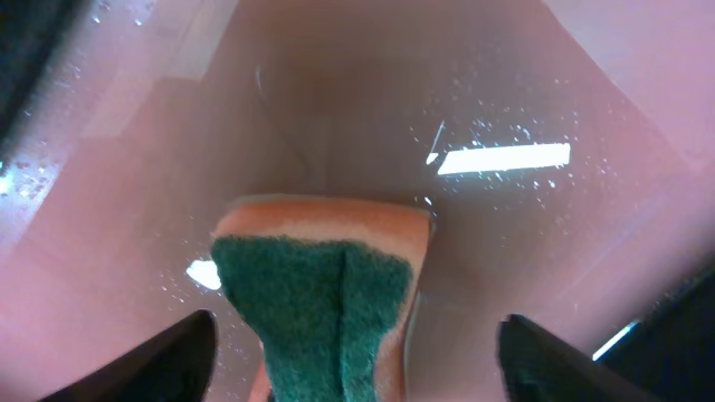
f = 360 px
* **camera proximity the spot at pixel column 135, row 277 vs the spot at pixel column 181, row 351:** The spot at pixel column 181, row 351
* **direct distance the spot at pixel column 17, row 136–the spot at pixel column 37, row 46:** 1.0 in
* **range to the spot at pixel column 556, row 327:** 4.4 in
* **the spot at pixel column 387, row 302 depth:** 3.2 in
* **the spot at pixel column 652, row 174 range from camera:** 3.8 in
* **Euclidean the spot at pixel column 652, row 174–the spot at pixel column 135, row 277:** 6.0 in
